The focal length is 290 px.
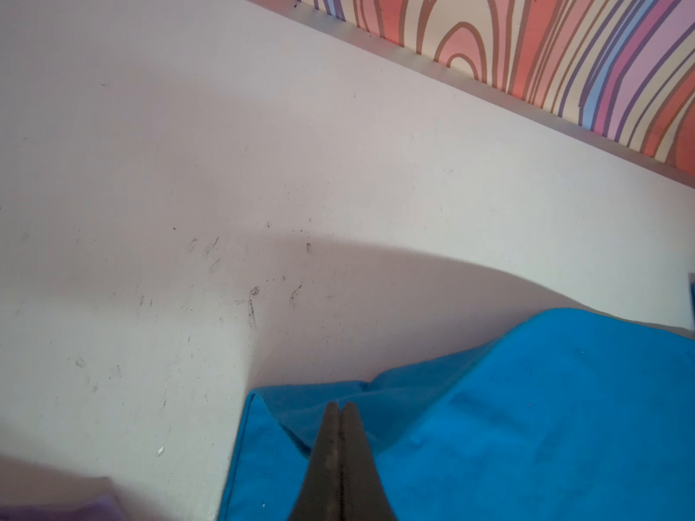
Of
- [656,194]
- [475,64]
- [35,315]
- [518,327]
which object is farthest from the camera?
[656,194]

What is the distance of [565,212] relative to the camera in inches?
10.79

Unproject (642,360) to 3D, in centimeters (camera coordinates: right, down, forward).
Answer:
(25.9, 8.2, 26.6)

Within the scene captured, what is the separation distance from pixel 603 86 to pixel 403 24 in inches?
8.08

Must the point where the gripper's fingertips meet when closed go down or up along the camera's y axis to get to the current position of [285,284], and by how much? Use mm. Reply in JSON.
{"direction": "up", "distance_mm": 35}

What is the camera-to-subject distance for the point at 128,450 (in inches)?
5.74

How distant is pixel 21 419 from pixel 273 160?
0.599 ft

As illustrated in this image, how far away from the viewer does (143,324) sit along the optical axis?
0.16m

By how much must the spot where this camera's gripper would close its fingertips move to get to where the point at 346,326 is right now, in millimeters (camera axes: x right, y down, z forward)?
(3, -9, 97)

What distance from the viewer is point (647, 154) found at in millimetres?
357

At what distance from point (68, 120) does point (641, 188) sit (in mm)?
496

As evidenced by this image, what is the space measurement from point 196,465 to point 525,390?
8.78 inches

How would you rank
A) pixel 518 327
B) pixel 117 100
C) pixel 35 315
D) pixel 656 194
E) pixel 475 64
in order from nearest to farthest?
pixel 35 315
pixel 117 100
pixel 518 327
pixel 475 64
pixel 656 194

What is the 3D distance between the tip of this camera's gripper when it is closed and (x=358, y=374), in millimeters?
96

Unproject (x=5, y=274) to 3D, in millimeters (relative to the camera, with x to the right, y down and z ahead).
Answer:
(-175, 7, 143)

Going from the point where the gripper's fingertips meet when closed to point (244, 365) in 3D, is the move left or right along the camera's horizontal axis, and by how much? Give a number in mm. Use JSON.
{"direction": "left", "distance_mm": 56}

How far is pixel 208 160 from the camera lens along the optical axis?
0.607 ft

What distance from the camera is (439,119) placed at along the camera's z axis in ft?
0.82

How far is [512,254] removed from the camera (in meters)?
0.25

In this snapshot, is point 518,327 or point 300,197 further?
point 518,327

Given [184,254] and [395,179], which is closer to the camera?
[184,254]

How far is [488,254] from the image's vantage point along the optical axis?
23.8cm

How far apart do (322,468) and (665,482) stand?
34.2 centimetres

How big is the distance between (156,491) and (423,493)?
0.497 feet

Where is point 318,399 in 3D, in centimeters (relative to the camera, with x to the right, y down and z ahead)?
(-1.7, 7.6, 17.3)

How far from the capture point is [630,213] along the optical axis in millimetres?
302

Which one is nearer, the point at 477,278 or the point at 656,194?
the point at 477,278
